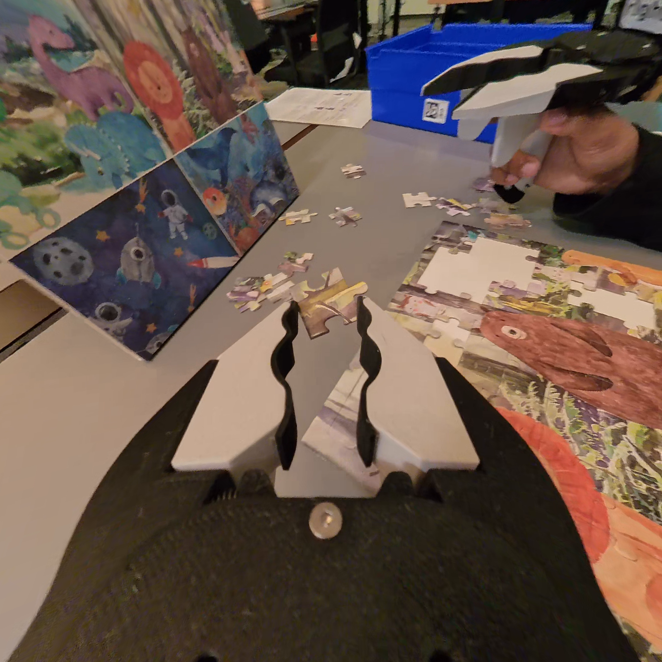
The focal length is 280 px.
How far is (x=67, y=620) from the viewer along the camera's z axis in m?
0.042

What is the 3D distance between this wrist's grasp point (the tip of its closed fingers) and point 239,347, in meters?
0.065

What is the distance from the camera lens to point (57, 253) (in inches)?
7.51

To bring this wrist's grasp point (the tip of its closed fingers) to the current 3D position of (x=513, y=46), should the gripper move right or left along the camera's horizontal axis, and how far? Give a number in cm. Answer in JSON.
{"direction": "right", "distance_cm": 15.1}

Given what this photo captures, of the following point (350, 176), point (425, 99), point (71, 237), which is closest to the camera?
point (71, 237)

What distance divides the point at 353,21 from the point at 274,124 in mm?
2078

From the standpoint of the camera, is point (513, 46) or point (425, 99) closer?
point (513, 46)

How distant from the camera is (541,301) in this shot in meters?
0.252

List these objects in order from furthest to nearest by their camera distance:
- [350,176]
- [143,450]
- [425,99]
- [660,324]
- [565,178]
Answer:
1. [425,99]
2. [350,176]
3. [565,178]
4. [660,324]
5. [143,450]

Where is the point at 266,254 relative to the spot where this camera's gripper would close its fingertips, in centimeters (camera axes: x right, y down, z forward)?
(-7.6, -7.6, 17.5)

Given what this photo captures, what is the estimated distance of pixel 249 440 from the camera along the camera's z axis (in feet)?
0.222

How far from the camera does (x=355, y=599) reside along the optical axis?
0.136 feet

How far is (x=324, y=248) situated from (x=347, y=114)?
0.436 metres

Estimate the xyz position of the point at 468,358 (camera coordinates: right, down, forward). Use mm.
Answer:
(112, 22, 225)

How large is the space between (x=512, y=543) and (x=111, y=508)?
0.077 meters

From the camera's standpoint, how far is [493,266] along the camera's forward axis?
28.4 centimetres

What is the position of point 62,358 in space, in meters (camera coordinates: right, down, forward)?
(-0.251, 0.025, 0.260)

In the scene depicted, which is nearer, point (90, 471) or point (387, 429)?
point (387, 429)

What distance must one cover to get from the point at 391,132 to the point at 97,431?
2.000 ft

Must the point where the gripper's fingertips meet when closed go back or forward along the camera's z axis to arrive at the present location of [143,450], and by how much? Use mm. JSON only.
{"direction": "back", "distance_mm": 87}

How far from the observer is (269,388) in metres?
0.083

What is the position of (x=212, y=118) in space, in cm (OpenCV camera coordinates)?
(-11.8, -21.3, 27.8)

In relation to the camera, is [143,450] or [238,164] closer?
[143,450]

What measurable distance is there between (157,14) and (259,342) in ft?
1.031

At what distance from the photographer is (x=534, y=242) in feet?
0.987

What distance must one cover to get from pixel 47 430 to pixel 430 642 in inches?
11.78

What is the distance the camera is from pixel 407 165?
431 mm
